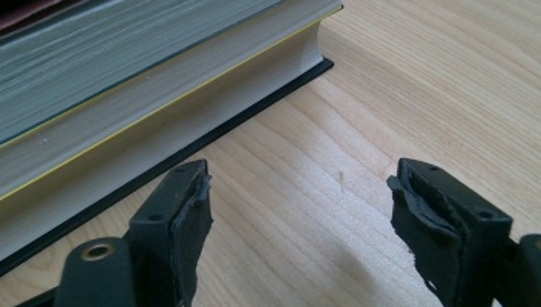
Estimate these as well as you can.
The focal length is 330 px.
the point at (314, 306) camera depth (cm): 11
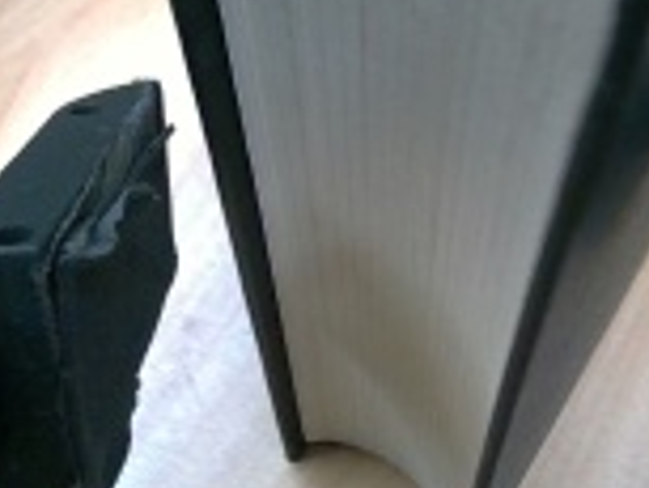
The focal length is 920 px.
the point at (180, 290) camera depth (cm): 19
